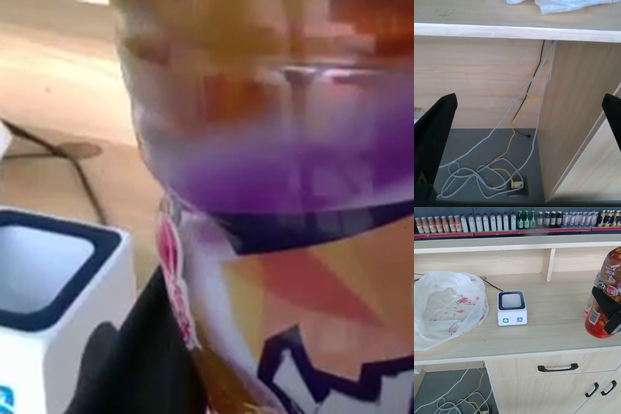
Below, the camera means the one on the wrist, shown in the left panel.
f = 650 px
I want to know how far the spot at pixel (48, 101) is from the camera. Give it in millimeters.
746 mm or so.

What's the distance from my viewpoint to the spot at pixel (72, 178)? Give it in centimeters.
Looks like 64.4 cm.

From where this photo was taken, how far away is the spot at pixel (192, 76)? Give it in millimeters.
About 65 mm from the camera.

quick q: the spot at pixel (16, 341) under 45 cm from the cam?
yes

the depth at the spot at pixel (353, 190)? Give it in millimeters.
The camera is 62 mm from the spot at pixel (353, 190).

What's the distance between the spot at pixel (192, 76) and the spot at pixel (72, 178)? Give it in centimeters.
About 59.2 cm.

